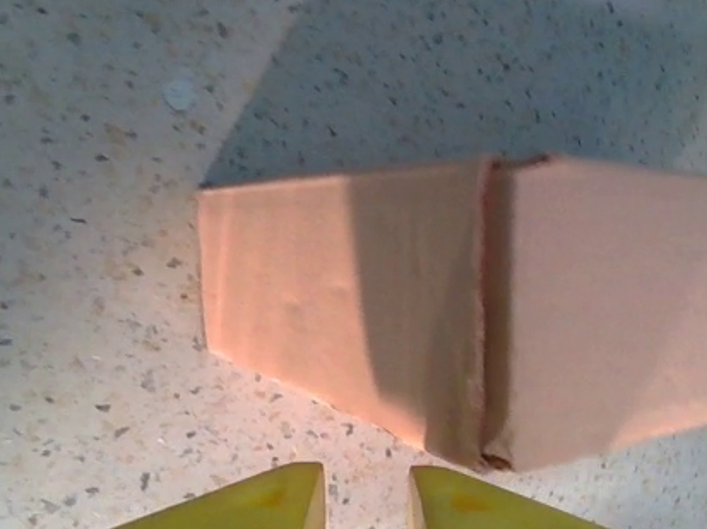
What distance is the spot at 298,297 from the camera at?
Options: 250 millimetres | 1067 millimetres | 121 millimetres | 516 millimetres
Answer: 121 millimetres
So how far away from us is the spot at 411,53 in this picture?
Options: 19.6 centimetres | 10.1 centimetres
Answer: 19.6 centimetres
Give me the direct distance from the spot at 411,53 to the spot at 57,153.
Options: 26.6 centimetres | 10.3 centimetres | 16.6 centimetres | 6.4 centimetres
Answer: 10.3 centimetres
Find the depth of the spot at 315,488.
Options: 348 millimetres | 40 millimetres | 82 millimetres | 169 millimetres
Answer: 82 millimetres
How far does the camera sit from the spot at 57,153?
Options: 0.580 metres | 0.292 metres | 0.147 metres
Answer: 0.147 metres
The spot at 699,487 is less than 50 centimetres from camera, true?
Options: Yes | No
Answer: Yes
